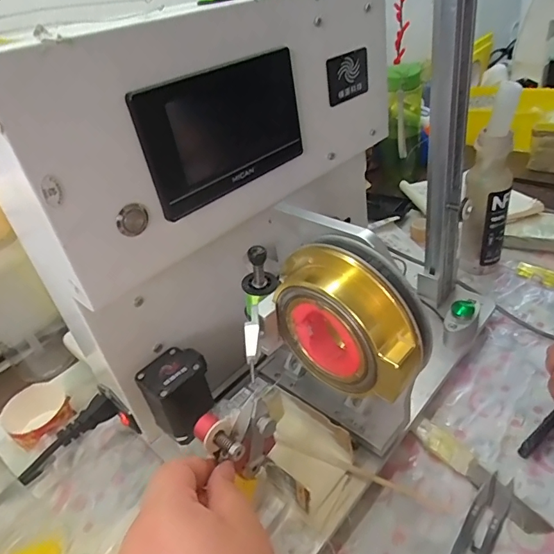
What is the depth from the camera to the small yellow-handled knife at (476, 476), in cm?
36.4
